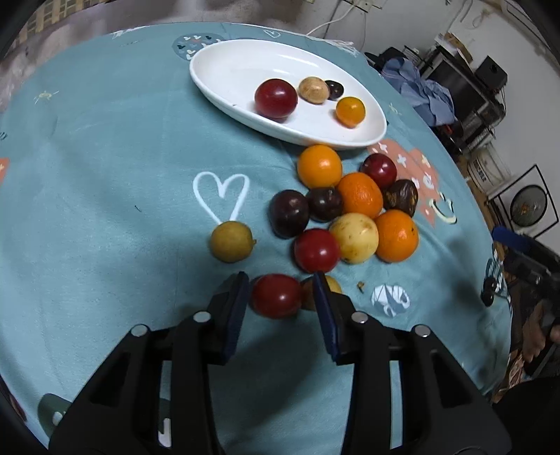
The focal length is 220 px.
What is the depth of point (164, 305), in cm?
10.9
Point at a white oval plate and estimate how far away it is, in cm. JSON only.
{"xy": [228, 71], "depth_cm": 22.0}
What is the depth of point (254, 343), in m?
0.116
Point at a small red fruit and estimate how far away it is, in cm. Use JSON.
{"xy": [315, 248], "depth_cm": 13.3}
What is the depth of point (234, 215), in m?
0.149
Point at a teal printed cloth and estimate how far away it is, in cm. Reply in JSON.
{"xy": [121, 168], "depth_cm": 13.3}
